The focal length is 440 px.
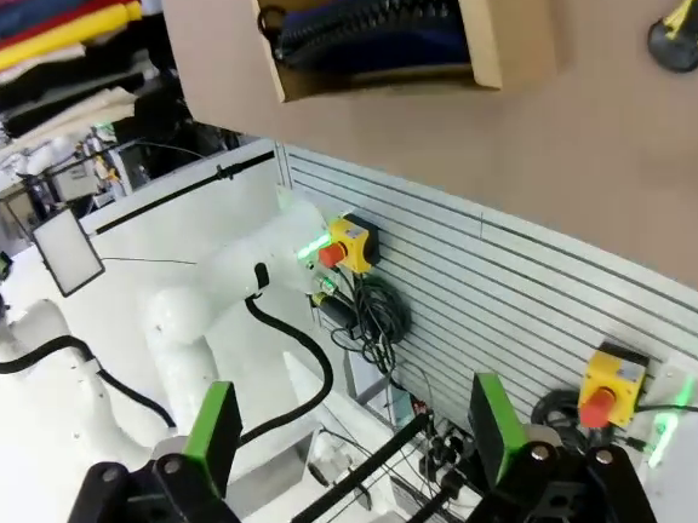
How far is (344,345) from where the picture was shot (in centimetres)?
104.5

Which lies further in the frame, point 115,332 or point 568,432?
point 115,332

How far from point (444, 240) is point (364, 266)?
0.18m

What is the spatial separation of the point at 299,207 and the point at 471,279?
1.290ft

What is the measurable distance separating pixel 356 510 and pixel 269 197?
3.617 feet

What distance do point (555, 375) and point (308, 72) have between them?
531 mm

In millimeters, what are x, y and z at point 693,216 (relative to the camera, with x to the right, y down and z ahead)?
(235, -31, 234)

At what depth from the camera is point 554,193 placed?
0.32 m

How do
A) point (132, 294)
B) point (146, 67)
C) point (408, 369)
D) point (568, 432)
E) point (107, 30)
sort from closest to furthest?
point (568, 432), point (408, 369), point (132, 294), point (107, 30), point (146, 67)

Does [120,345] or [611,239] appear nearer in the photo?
[611,239]

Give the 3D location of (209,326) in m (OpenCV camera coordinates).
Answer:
(-0.235, 0.109, 0.709)

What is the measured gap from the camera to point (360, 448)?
1.06m

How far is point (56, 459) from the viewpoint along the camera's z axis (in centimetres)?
112.0

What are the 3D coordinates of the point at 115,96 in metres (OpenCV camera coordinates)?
(-0.949, -0.674, 1.530)

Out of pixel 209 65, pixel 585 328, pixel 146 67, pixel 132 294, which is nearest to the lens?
pixel 585 328

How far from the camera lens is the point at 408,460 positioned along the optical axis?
2.981 feet

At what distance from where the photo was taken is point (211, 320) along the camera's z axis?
28.17 inches

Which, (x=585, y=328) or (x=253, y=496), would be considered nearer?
(x=585, y=328)

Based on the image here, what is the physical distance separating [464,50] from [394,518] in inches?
49.60

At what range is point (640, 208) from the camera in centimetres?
26.7

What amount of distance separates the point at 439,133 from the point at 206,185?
865mm

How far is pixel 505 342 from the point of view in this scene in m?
0.65

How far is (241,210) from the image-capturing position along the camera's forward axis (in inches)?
46.58
